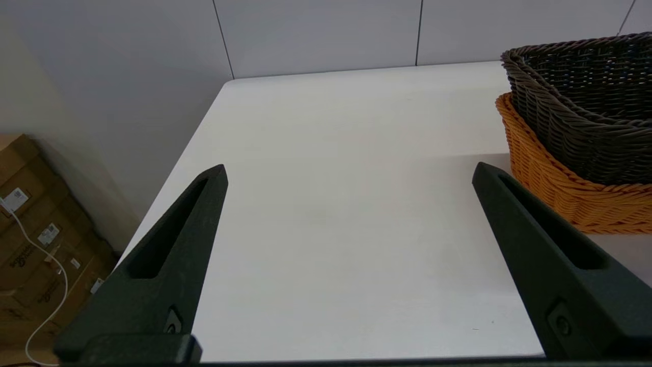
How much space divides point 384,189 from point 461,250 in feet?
0.400

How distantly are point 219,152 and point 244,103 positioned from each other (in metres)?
0.161

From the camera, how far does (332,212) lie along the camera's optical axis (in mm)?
395

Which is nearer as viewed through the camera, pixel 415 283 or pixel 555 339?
pixel 555 339

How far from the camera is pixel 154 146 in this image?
846 millimetres

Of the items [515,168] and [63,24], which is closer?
[515,168]

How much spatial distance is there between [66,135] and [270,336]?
856mm

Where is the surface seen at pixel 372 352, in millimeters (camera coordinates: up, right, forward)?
(-135, 34, 269)

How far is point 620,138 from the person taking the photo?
0.838 feet

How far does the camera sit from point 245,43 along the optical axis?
685 millimetres

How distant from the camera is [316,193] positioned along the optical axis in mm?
423

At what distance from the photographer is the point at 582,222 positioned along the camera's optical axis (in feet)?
1.048

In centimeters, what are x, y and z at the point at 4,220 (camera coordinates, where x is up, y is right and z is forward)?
(-7.8, -76.9, 76.8)

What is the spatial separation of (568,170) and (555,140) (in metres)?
0.031

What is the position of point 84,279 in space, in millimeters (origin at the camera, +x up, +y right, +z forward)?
(-283, -761, 1004)

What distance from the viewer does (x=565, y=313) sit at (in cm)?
7.4

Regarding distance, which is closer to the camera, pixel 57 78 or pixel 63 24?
pixel 63 24

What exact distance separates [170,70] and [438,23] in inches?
22.82

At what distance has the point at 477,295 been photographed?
0.303 meters

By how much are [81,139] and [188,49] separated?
0.402m

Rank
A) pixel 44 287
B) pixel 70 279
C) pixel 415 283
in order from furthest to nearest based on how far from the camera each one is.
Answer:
1. pixel 70 279
2. pixel 44 287
3. pixel 415 283

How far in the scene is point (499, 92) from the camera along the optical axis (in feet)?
2.015

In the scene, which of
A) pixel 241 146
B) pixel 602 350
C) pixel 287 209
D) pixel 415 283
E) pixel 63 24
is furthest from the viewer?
pixel 63 24
